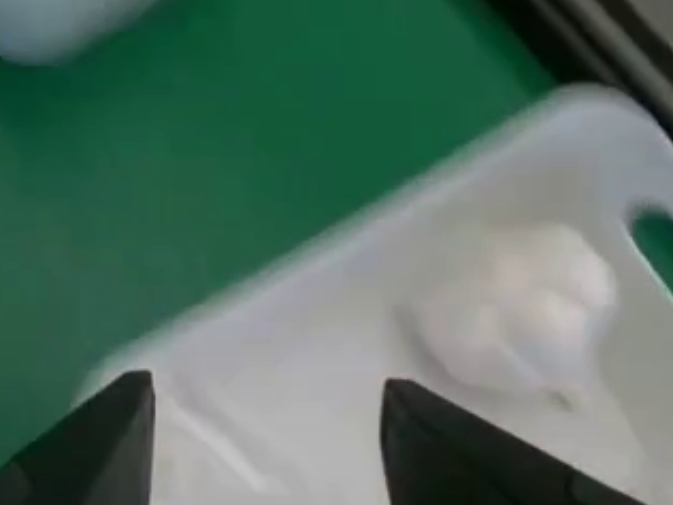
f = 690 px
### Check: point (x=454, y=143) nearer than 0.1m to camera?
no

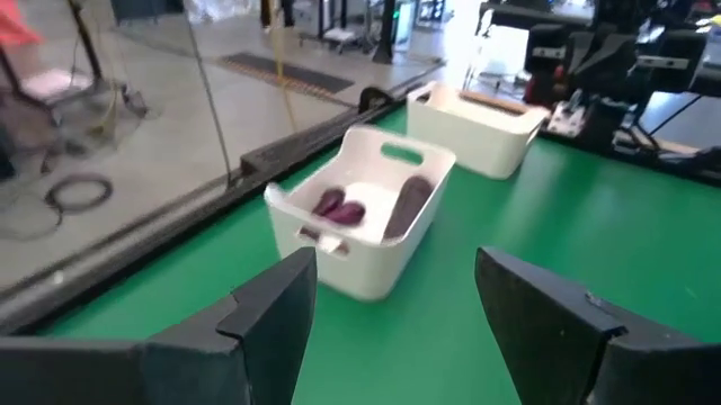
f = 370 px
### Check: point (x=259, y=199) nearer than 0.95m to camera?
yes

